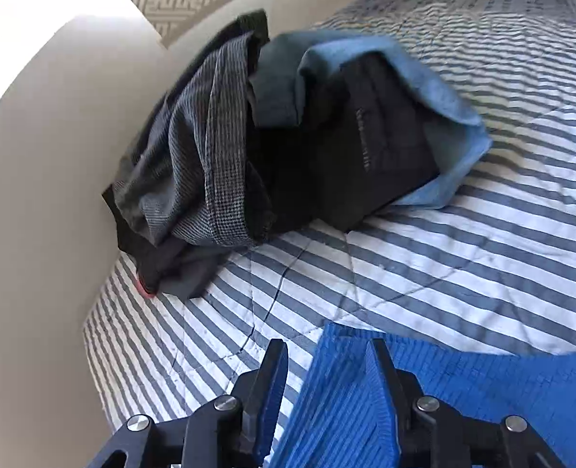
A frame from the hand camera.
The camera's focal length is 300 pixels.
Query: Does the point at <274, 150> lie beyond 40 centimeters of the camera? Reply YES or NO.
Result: NO
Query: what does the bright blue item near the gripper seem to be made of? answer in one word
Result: fabric
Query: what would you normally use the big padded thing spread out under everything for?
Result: it's normally used to cover a bed and keep people warm.
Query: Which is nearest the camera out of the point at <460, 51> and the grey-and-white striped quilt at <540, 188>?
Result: grey-and-white striped quilt at <540, 188>
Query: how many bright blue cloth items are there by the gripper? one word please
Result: one
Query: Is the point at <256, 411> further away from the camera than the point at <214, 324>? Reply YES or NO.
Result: NO
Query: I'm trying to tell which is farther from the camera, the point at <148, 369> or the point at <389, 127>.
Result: point at <148, 369>
